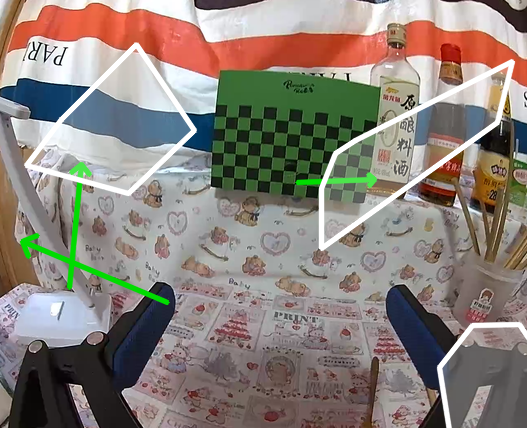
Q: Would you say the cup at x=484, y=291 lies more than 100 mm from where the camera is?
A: yes
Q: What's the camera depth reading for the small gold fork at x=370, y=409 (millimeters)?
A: The small gold fork at x=370, y=409 sits about 151 mm away.
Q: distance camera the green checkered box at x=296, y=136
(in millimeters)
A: The depth is 247 mm.
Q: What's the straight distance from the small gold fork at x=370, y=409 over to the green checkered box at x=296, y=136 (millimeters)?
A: roughly 272 mm
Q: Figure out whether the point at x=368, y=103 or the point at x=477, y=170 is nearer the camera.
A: Pretty sure it's the point at x=368, y=103.
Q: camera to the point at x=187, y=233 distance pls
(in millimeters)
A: I'd say 314 mm.
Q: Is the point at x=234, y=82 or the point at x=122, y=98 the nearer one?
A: The point at x=234, y=82 sits closer.
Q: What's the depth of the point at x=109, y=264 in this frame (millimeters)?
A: About 357 mm from the camera.
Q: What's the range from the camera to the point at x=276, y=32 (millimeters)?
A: Its depth is about 273 mm.
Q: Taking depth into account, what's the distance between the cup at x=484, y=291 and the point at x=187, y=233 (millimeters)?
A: Estimated: 400 mm.
